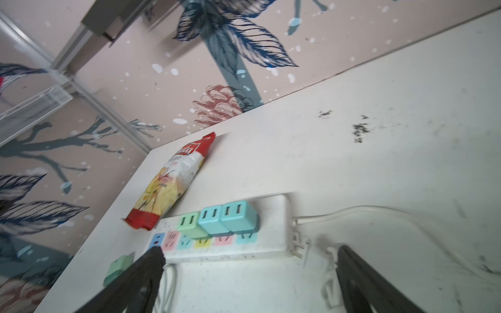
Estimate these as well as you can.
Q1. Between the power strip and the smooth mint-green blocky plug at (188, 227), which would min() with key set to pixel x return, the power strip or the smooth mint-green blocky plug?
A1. the smooth mint-green blocky plug

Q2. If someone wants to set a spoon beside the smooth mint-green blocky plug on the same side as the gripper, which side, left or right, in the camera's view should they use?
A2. right

